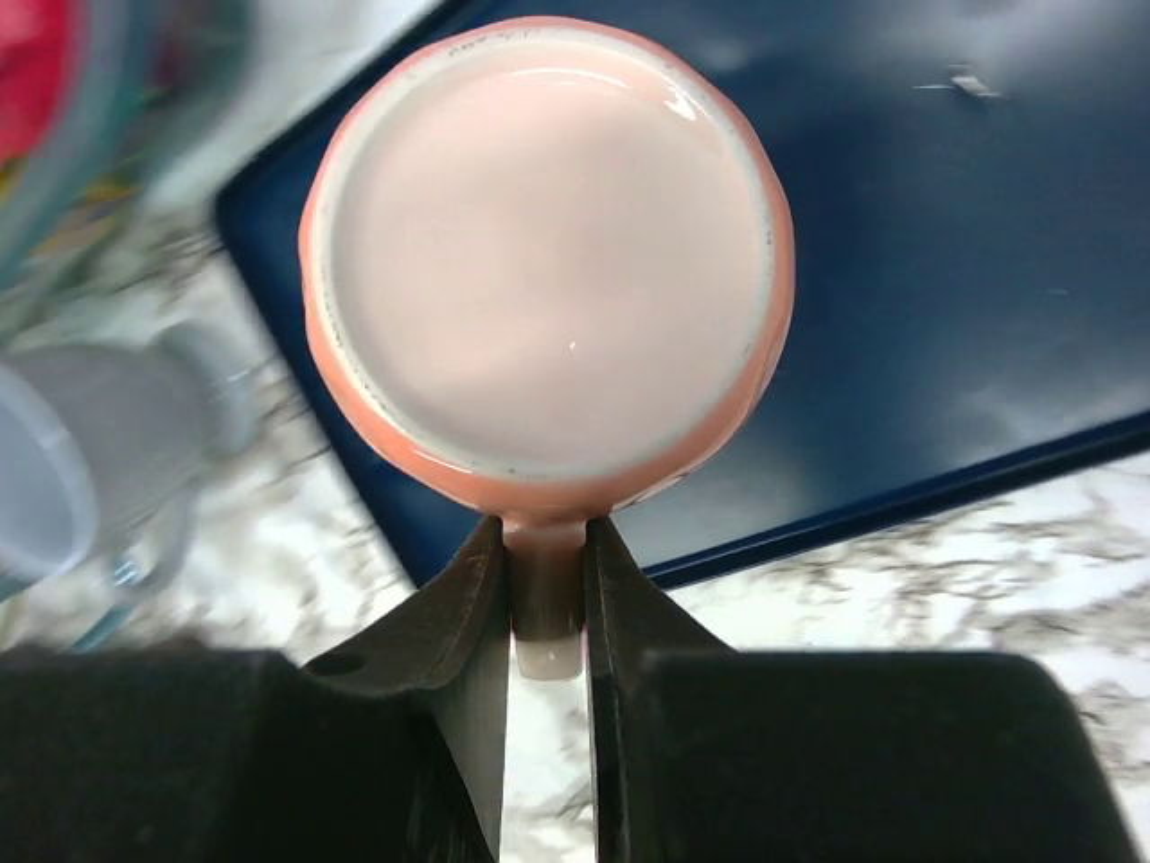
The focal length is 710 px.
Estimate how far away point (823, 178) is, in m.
0.213
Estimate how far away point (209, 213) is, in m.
0.289
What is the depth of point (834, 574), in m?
0.259
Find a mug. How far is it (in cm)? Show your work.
Position in the image: (548, 238)
Edge pixels: (408, 474), (684, 61)
Span in the image = √((684 - 408)² + (474 - 61)²) = 497 px
Physical span ≈ 7.7 cm
Depth = focal length · physical span / span in the image = 710 · 7.7 / 497 = 11.0 cm
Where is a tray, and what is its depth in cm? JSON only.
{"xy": [967, 351], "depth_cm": 21.7}
